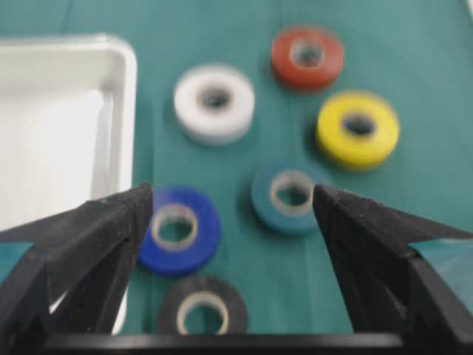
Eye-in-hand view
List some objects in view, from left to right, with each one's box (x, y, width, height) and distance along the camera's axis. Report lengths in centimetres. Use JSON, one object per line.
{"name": "white plastic tray", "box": [0, 35, 137, 195], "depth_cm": 45.7}
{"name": "blue tape roll", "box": [139, 187, 81, 88], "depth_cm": 36.7}
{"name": "black tape roll", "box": [157, 276, 91, 58], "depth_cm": 35.2}
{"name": "white tape roll", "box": [174, 64, 81, 81], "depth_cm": 46.2}
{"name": "blue tape roll", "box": [251, 161, 78, 73], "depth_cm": 40.6}
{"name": "red tape roll", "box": [271, 27, 73, 64], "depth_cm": 49.0}
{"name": "yellow tape roll", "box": [316, 91, 84, 80], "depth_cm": 45.2}

